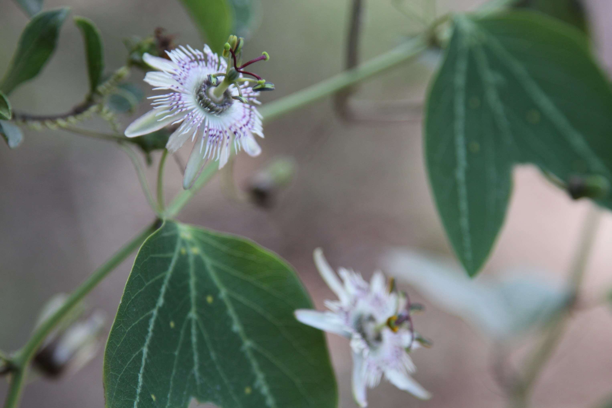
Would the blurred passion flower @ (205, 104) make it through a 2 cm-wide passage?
nope
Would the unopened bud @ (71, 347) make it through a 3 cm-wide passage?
yep
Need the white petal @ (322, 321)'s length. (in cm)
about 1.3 cm
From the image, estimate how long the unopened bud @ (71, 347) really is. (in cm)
about 2.3 cm
